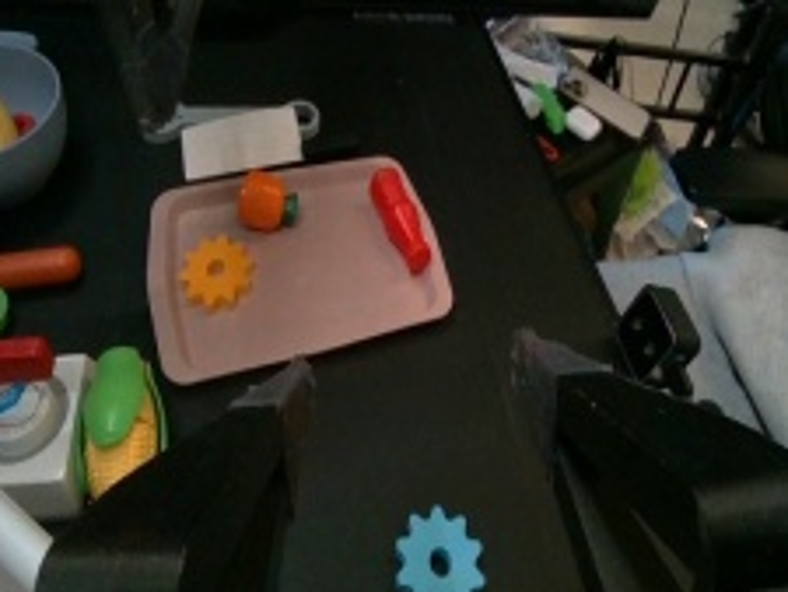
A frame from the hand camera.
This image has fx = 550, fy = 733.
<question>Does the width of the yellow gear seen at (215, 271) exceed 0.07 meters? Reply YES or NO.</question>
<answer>NO.</answer>
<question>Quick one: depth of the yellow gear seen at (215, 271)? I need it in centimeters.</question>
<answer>About 43.7 centimeters.</answer>
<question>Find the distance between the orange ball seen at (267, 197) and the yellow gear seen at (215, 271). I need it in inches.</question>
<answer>About 2.4 inches.</answer>
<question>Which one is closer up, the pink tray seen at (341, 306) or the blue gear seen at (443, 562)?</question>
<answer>The blue gear.</answer>
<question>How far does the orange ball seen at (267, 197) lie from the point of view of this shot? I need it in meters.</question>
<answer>About 0.452 meters.</answer>
